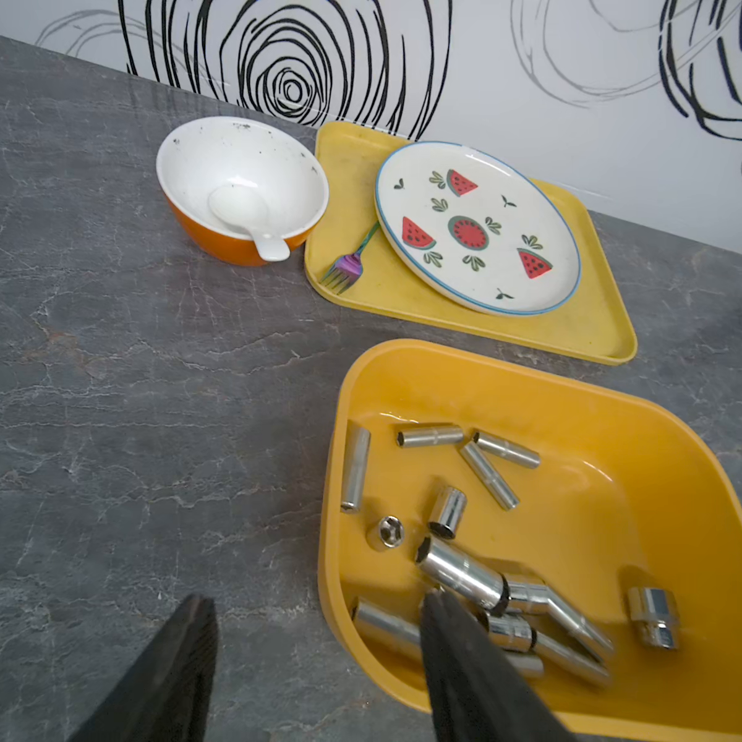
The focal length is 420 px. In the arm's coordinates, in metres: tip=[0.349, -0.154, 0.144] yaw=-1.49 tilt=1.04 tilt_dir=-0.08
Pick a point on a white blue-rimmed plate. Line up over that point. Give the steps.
White blue-rimmed plate: at (480, 235)
Where the gripper would land: (246, 630)
Gap right in the picture: about 0.192 m
Gap up in the picture: about 0.304 m
Picture right, in the arm's axes = (cos(yaw), sin(yaw)) = (cos(-1.49), sin(-1.49)) = (0.081, -0.997)
Picture up, in the arm's axes = (-sin(yaw), cos(yaw)) = (0.997, 0.081)
Move = gap right * picture right + gap up * picture up = 0.192 * (0.081, -0.997) + 0.304 * (0.997, 0.081) = (0.319, -0.167) m
Target = tip + move = (0.349, -0.154) + (0.319, -0.167) = (0.668, -0.321) m
Length of the move = sqrt(0.319^2 + (-0.167)^2) = 0.360 m
Lined up already (within 0.02 m)? 0.360 >= 0.02, so no
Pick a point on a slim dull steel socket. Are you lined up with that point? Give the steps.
Slim dull steel socket: at (492, 480)
Where the gripper would land: (246, 630)
Gap right in the picture: about 0.152 m
Gap up in the picture: about 0.080 m
Picture right, in the arm's axes = (cos(yaw), sin(yaw)) = (cos(-1.49), sin(-1.49)) = (0.081, -0.997)
Picture up, in the arm's axes = (-sin(yaw), cos(yaw)) = (0.997, 0.081)
Move = gap right * picture right + gap up * picture up = 0.152 * (0.081, -0.997) + 0.080 * (0.997, 0.081) = (0.092, -0.145) m
Target = tip + move = (0.349, -0.154) + (0.092, -0.145) = (0.441, -0.299) m
Length of the move = sqrt(0.092^2 + (-0.145)^2) = 0.172 m
Lined up (within 0.02 m)? 0.172 >= 0.02, so no
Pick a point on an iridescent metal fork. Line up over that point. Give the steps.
Iridescent metal fork: at (344, 271)
Where the gripper would land: (246, 630)
Gap right in the picture: about 0.056 m
Gap up in the picture: about 0.233 m
Picture right, in the arm's axes = (cos(yaw), sin(yaw)) = (cos(-1.49), sin(-1.49)) = (0.081, -0.997)
Picture up, in the arm's axes = (-sin(yaw), cos(yaw)) = (0.997, 0.081)
Move = gap right * picture right + gap up * picture up = 0.056 * (0.081, -0.997) + 0.233 * (0.997, 0.081) = (0.237, -0.037) m
Target = tip + move = (0.349, -0.154) + (0.237, -0.037) = (0.586, -0.191) m
Length of the move = sqrt(0.237^2 + (-0.037)^2) = 0.240 m
Lined up already (within 0.02 m)? 0.240 >= 0.02, so no
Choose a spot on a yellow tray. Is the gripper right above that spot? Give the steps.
Yellow tray: at (628, 514)
Where the gripper would land: (246, 630)
Gap right in the picture: about 0.260 m
Gap up in the picture: about 0.067 m
Picture right, in the arm's axes = (cos(yaw), sin(yaw)) = (cos(-1.49), sin(-1.49)) = (0.081, -0.997)
Picture up, in the arm's axes = (-sin(yaw), cos(yaw)) = (0.997, 0.081)
Move = gap right * picture right + gap up * picture up = 0.260 * (0.081, -0.997) + 0.067 * (0.997, 0.081) = (0.088, -0.254) m
Target = tip + move = (0.349, -0.154) + (0.088, -0.254) = (0.437, -0.408) m
Length of the move = sqrt(0.088^2 + (-0.254)^2) = 0.269 m
Lined up (within 0.02 m)? 0.269 >= 0.02, so no
